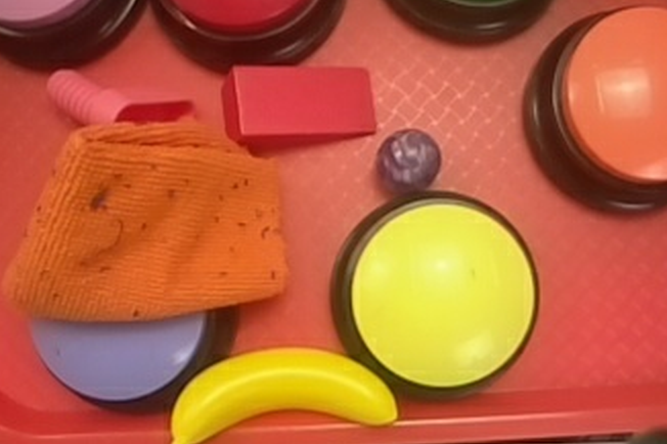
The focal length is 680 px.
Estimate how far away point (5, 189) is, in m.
0.299
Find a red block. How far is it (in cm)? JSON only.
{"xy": [277, 105], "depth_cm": 27.5}
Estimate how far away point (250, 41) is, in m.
0.273
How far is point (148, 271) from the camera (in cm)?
23.7
